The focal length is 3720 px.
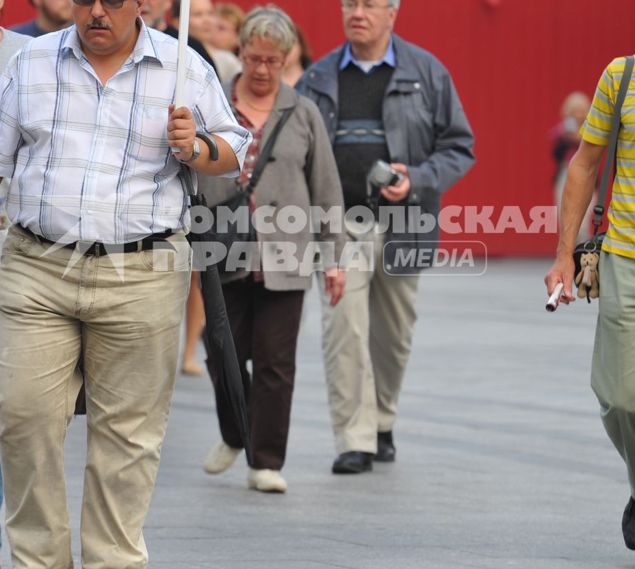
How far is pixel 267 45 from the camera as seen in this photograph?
15293 mm

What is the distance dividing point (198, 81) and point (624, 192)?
214 centimetres

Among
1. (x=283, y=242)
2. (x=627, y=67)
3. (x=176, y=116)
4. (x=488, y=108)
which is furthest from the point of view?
(x=488, y=108)

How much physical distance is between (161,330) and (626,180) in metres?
2.27

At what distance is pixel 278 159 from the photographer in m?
15.3

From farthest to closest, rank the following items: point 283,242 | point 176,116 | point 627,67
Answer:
point 283,242 > point 627,67 > point 176,116

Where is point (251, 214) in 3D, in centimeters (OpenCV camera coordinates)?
(-27, -28, 1514)

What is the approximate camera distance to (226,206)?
49.7 ft

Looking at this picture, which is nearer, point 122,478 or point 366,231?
point 122,478

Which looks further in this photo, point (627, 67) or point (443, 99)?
point (443, 99)

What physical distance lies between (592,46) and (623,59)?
93.2 feet

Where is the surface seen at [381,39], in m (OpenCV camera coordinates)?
(0.29, -1.10, 16.68)

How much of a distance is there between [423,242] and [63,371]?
5.91 meters

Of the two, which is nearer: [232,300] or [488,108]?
[232,300]

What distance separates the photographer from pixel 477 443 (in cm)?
1759

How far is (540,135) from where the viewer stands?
40.7 m

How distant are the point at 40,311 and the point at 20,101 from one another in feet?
1.99

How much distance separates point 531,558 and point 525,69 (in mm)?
28207

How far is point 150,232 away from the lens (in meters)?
10.7

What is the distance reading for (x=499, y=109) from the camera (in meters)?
40.6

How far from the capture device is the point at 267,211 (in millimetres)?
15161

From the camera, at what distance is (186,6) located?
11.2m

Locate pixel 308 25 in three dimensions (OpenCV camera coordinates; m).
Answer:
(-0.10, -2.77, 39.72)
